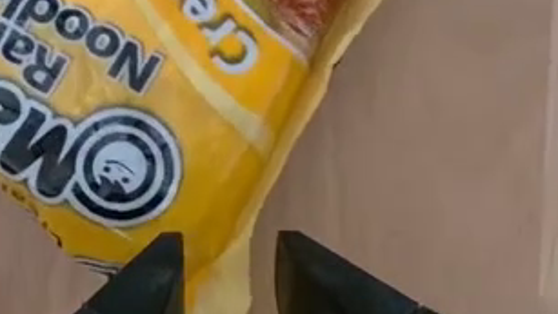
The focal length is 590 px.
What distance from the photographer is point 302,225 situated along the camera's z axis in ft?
0.479

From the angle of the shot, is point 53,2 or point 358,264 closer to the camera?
point 53,2

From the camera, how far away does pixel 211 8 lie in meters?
0.117

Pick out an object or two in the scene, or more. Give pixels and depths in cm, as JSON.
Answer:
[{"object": "yellow packet", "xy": [71, 22], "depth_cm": 11.1}]

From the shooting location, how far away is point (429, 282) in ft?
0.496

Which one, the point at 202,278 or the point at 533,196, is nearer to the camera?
the point at 202,278

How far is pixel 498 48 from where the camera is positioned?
6.56 inches

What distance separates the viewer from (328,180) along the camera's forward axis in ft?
0.490

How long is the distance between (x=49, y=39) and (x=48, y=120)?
0.054 feet

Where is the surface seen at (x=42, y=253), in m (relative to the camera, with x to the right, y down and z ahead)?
(-0.055, 0.023, 0.131)

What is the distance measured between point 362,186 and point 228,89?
0.051 m

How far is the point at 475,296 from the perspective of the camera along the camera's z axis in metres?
0.153

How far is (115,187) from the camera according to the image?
108 mm

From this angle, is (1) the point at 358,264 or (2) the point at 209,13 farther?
(1) the point at 358,264

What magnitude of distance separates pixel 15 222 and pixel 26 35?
1.82 inches

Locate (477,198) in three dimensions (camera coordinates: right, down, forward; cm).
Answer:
(4.9, 1.1, 15.8)

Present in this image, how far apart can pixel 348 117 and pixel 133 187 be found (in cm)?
6.5

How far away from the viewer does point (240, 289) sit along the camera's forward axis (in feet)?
0.386
